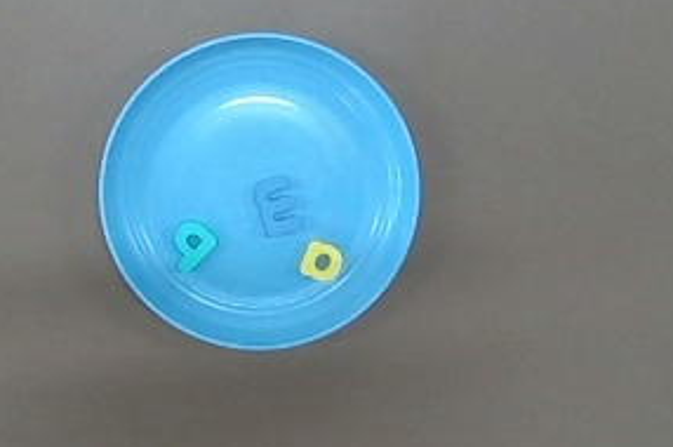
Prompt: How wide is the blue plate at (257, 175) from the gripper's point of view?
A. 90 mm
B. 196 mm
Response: B

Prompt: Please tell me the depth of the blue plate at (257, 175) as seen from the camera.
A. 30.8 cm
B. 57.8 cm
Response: B

